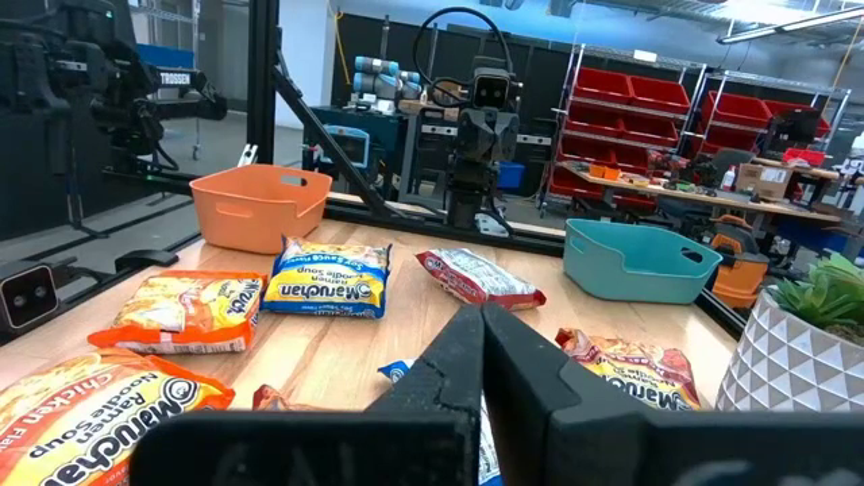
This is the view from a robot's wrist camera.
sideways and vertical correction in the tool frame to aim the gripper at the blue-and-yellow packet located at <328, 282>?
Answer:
left by 12.0 centimeters, down by 13.9 centimeters
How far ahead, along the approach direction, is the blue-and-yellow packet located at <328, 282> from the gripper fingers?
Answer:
31.2 centimeters
